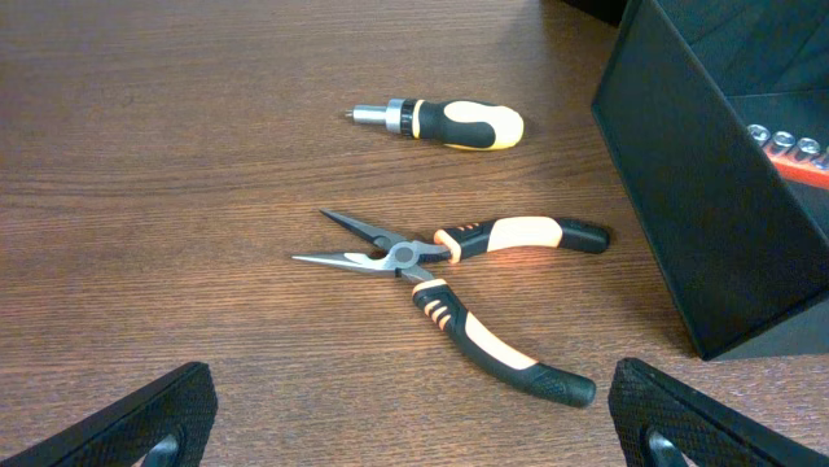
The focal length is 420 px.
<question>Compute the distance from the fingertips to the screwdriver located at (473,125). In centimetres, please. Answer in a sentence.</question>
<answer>The gap from the gripper tips to the screwdriver located at (473,125) is around 18.8 centimetres.</answer>
